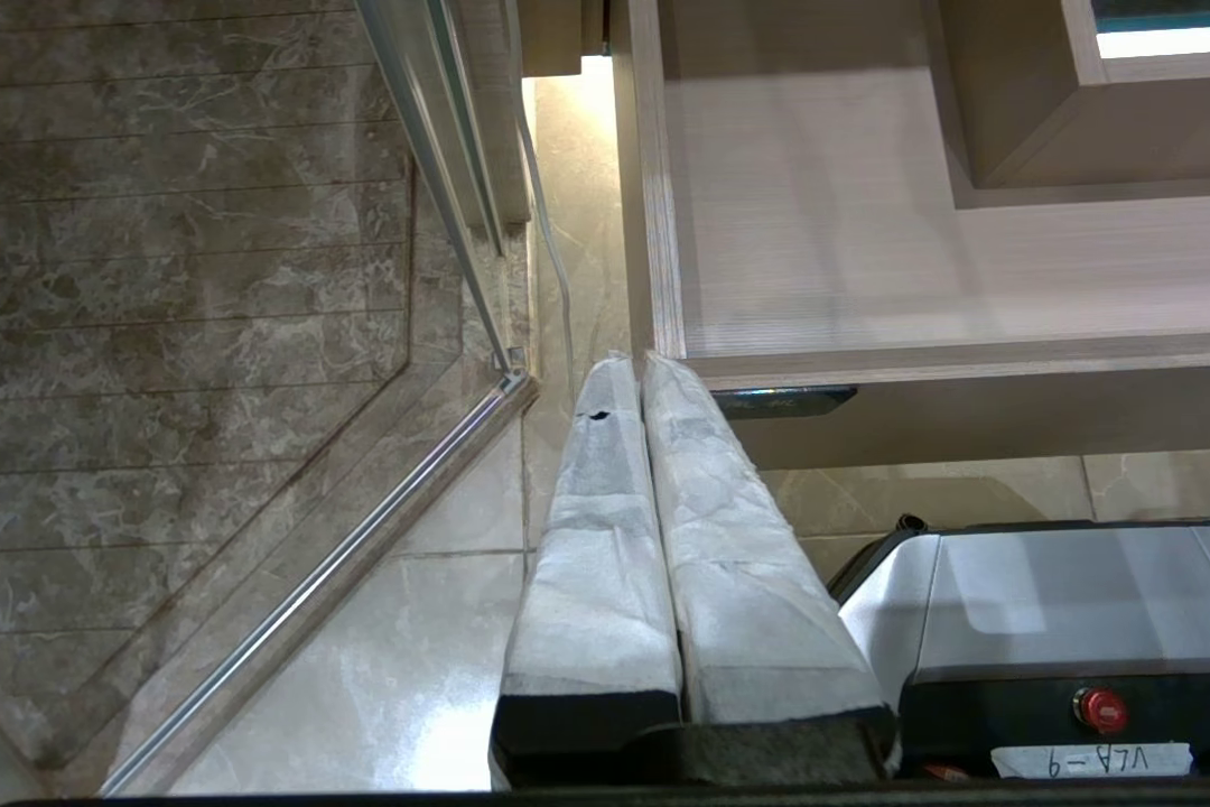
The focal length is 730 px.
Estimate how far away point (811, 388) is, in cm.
29.5
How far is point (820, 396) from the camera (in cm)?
30.0
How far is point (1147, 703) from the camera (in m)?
0.457
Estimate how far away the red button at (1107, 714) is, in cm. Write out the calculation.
True size ≈ 3.4 cm
Endpoints: (1079, 691), (1124, 728)
Apparent size = √((1124 - 1079)² + (728 - 691)²) = 58 px
Distance from the camera = focal length · true size / apparent size = 730 · 3.4 / 58 = 42.8 cm
